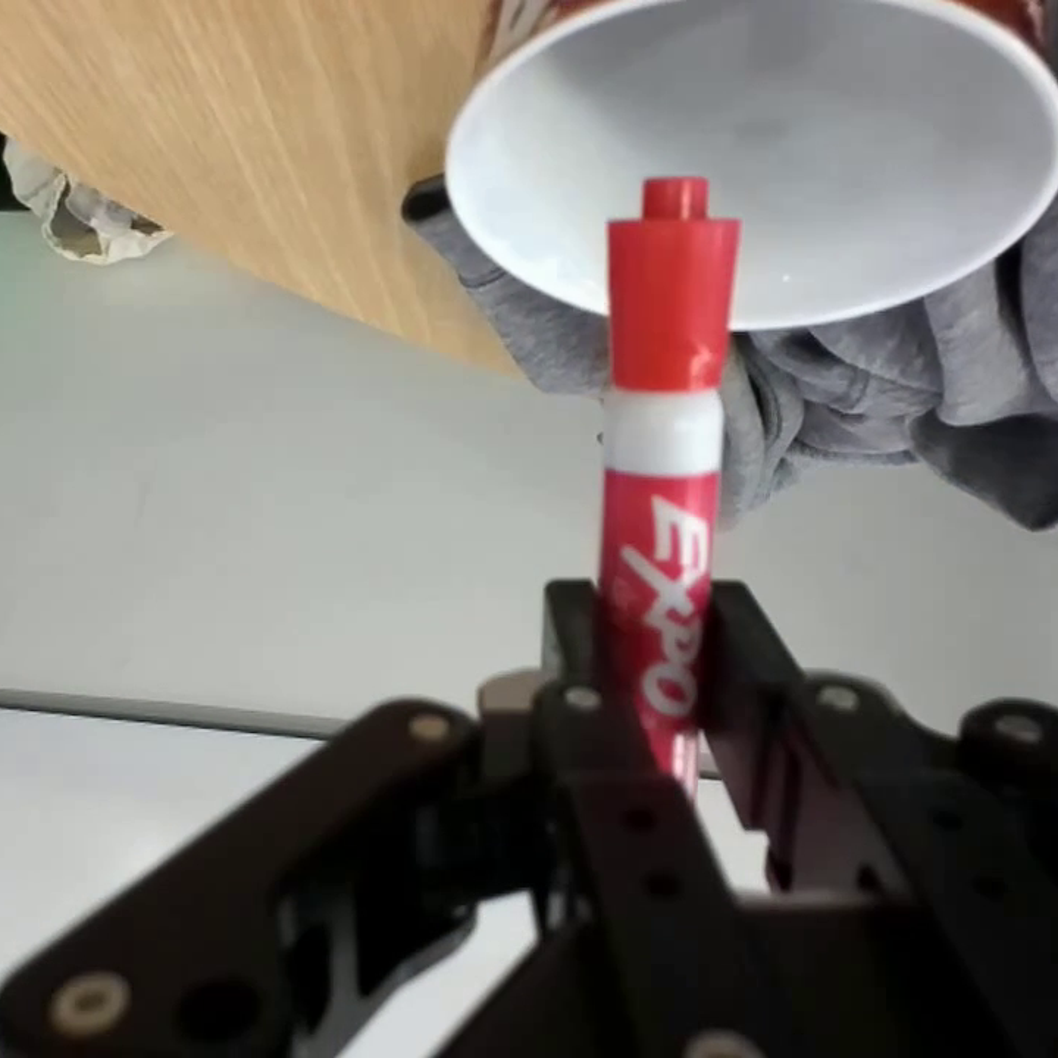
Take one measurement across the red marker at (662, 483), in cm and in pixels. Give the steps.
Physical size ≈ 1.6 cm
Edge pixels: (606, 479), (717, 487)
Size in the image = √((717 − 606)² + (487 − 479)²) = 111 px
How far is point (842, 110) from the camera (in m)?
0.183
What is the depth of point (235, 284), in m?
1.576
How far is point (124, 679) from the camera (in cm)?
144.9
